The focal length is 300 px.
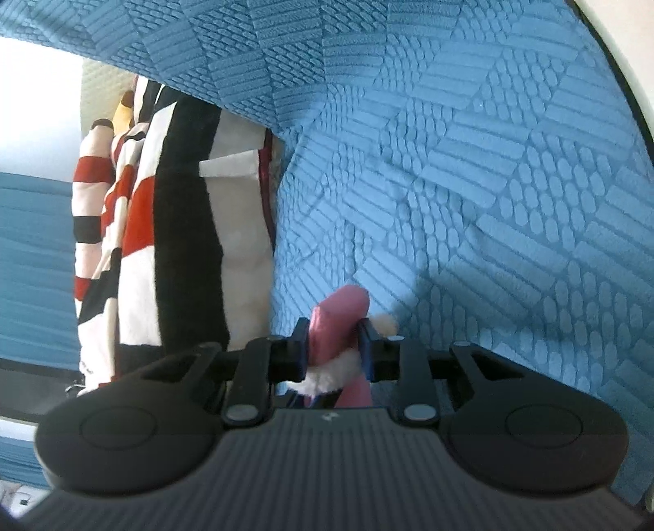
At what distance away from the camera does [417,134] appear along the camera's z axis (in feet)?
0.672

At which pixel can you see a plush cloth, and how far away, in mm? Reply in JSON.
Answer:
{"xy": [163, 254], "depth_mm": 297}

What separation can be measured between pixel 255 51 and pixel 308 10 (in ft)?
0.229

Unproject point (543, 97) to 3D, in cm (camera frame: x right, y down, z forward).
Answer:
(12.4, -9.6, 12.9)

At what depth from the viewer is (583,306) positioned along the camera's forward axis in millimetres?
108

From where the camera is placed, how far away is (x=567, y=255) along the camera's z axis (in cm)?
11.8

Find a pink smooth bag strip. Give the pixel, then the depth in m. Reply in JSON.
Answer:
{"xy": [339, 323], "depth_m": 0.125}

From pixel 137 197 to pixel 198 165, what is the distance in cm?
9.8

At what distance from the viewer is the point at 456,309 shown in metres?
0.166

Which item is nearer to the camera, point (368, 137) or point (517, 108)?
point (517, 108)

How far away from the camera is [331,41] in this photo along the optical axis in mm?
221

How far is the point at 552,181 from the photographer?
0.415 feet

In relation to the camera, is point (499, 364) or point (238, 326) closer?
point (499, 364)

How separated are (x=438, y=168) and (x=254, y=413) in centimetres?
18.5

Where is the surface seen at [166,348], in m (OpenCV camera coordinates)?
(-0.175, 0.093, 0.279)

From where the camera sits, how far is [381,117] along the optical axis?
0.233 meters

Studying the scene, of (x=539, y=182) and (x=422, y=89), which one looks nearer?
(x=539, y=182)

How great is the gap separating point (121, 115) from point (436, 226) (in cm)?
137.5

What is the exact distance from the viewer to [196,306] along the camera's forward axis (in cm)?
30.5
